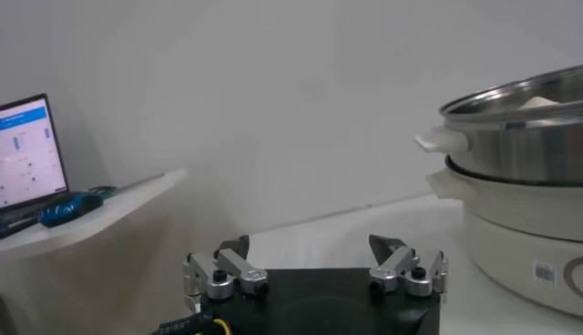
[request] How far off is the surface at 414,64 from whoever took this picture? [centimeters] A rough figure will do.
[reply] 62 cm
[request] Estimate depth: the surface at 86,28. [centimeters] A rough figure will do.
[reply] 68 cm
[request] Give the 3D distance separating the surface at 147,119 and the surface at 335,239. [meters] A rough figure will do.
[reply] 0.52 m
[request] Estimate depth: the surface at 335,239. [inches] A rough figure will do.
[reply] 24 in
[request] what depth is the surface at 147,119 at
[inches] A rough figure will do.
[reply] 28 in
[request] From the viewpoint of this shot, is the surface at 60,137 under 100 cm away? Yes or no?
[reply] yes
